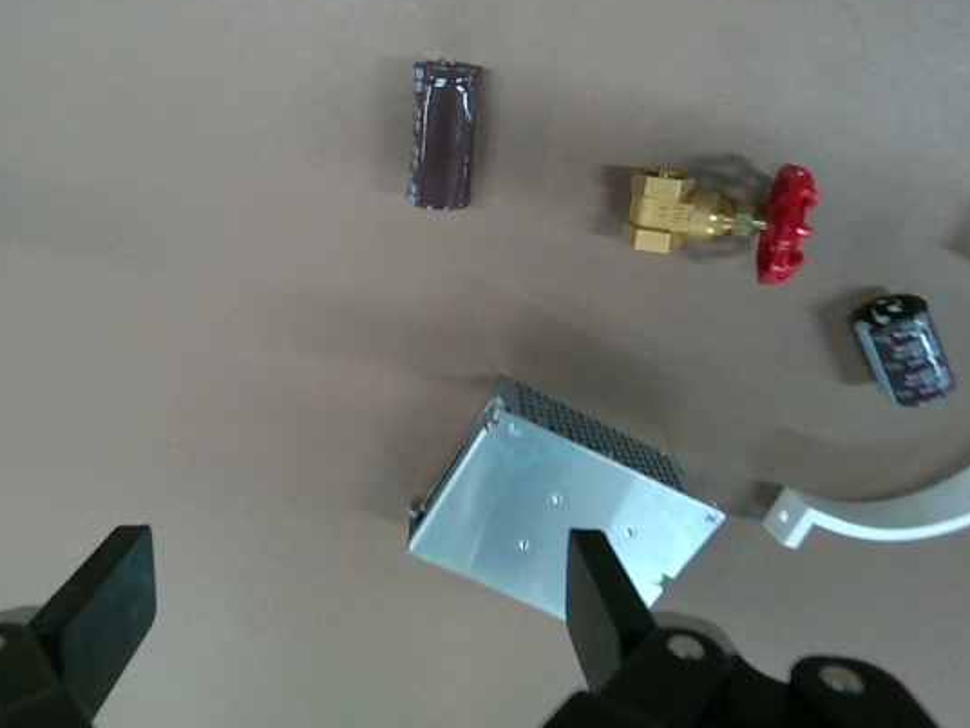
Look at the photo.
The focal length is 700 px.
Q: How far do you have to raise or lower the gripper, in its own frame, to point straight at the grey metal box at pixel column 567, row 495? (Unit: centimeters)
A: Down 5.0 cm
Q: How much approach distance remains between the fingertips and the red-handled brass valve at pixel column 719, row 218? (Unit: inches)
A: About 5.8 in
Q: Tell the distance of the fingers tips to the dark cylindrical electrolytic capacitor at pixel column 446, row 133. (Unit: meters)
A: About 0.194 m
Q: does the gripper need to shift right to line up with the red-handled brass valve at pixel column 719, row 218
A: Yes
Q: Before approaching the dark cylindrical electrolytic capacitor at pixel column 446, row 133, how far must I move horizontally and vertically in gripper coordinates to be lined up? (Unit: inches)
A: Right 1.1 in and up 4.8 in
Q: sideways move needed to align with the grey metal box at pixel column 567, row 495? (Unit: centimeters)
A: Right 9.1 cm
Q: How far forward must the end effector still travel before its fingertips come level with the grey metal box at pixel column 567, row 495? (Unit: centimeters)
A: About 17.9 cm
